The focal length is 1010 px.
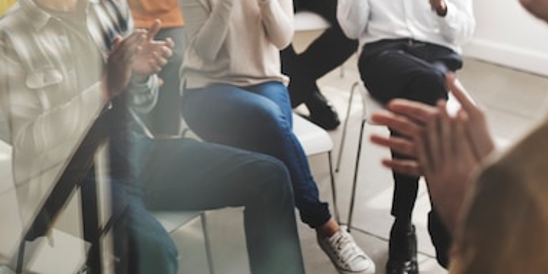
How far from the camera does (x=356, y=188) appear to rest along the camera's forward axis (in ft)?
7.05

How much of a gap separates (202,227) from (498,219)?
3.95 ft

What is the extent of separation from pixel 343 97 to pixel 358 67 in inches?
2.8

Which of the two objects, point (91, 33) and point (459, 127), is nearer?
point (459, 127)

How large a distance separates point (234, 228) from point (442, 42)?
64 cm

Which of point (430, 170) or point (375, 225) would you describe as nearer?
point (430, 170)

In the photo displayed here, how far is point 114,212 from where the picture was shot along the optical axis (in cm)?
225

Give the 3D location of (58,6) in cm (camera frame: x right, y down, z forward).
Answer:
(-45, -27, 208)

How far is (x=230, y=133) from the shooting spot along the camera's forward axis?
220 cm

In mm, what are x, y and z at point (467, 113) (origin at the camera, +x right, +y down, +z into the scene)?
(270, -33, 1403)

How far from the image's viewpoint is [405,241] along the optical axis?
2138 mm

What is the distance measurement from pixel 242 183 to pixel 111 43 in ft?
1.36

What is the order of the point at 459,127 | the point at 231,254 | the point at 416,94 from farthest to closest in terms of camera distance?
the point at 231,254 > the point at 416,94 > the point at 459,127

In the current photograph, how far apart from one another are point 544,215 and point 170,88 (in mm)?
1194

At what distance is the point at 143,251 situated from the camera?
7.40 ft

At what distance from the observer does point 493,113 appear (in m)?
1.80

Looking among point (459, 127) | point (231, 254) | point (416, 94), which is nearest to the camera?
point (459, 127)

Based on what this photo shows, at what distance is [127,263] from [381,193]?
1.95 ft

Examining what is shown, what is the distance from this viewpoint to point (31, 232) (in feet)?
7.31

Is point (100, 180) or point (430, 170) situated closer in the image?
point (430, 170)

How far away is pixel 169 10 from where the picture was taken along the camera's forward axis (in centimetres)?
213

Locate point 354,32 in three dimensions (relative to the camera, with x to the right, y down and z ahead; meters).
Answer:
(0.17, -0.22, 2.15)

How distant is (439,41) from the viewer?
206 centimetres
